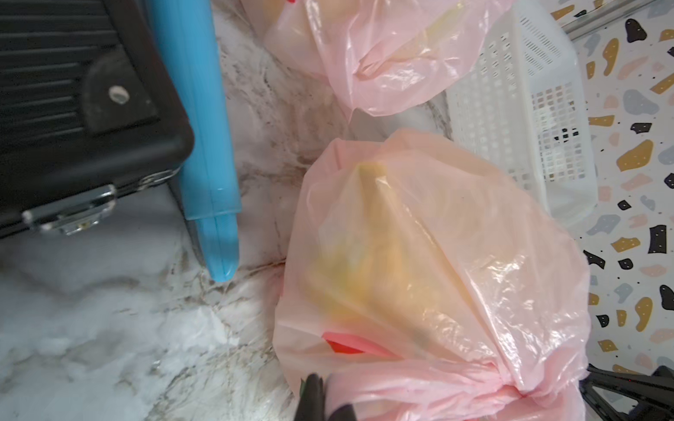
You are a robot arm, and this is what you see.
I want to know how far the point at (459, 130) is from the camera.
40.2cm
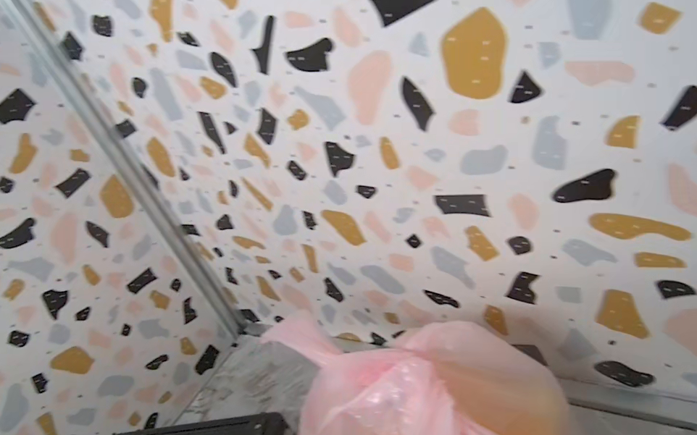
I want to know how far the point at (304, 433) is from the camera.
40.2cm
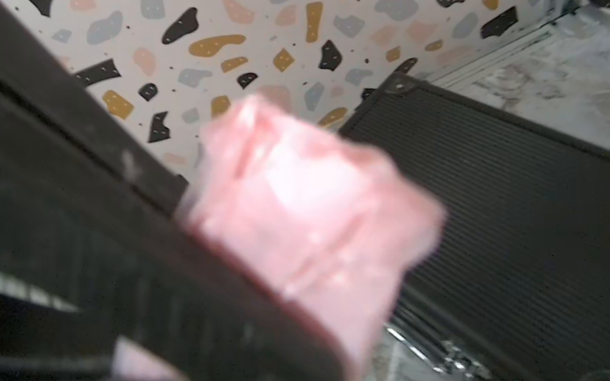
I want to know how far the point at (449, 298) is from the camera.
40.6cm
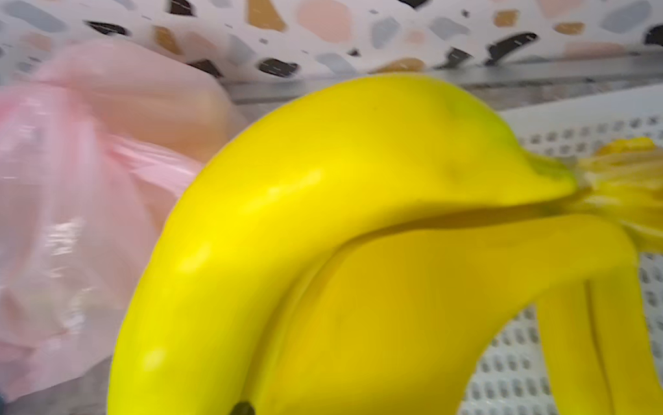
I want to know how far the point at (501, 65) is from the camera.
44.0cm
